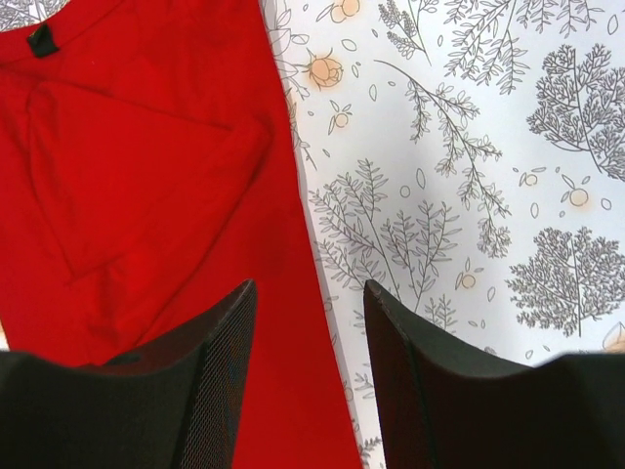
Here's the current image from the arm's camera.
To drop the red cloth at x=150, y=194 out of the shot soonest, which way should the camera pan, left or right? right
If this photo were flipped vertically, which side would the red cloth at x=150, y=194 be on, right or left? left
